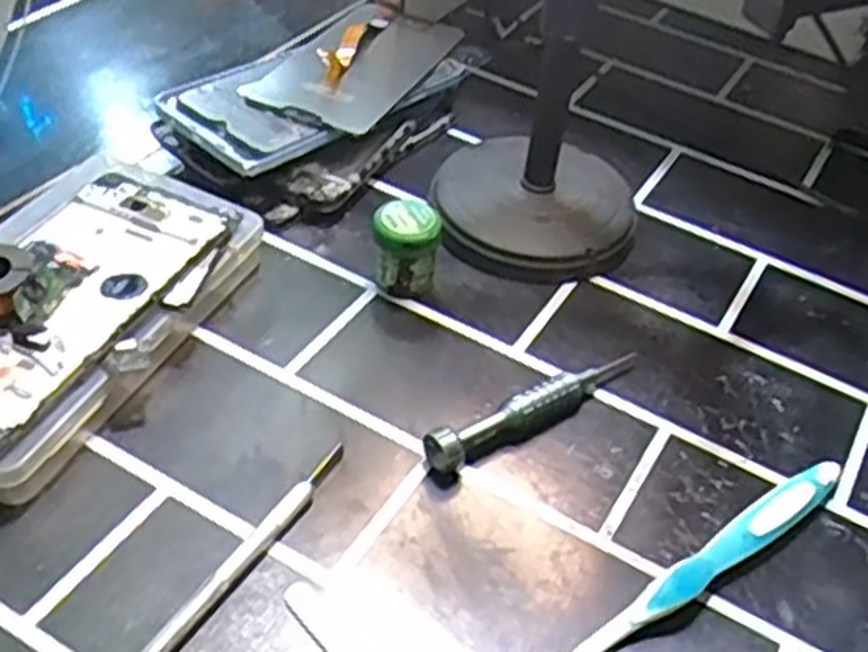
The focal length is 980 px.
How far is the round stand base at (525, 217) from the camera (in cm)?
50.4
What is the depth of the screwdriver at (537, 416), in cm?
41.5
